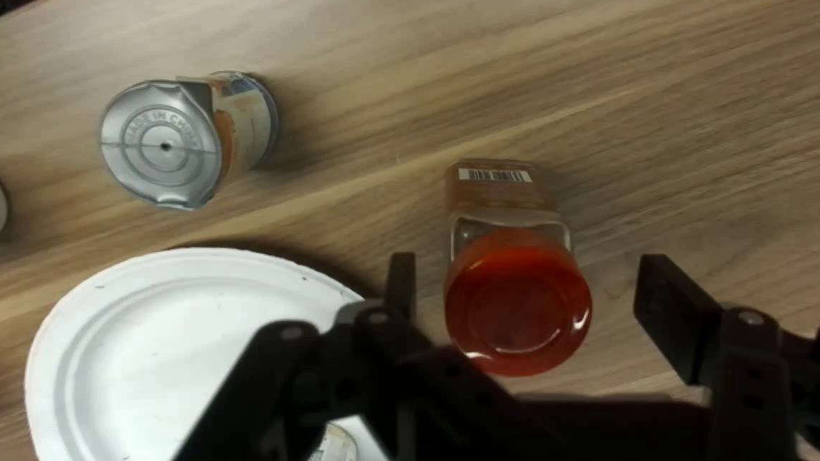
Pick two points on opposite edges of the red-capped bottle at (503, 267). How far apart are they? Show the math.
Actual span: about 3.7 cm
Edge pixels: (449, 267), (576, 267)
Span in the image = 576 - 449 = 127 px
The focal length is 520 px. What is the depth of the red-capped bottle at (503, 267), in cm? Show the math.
Distance = focal length * actual span / span in the image = 520 * 3.7 / 127 = 15.1 cm
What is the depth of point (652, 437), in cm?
8.7
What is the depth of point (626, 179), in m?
0.249
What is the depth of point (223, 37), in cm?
23.3
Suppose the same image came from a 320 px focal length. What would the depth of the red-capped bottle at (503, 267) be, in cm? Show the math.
Distance = focal length * actual span / span in the image = 320 * 3.7 / 127 = 9.3 cm
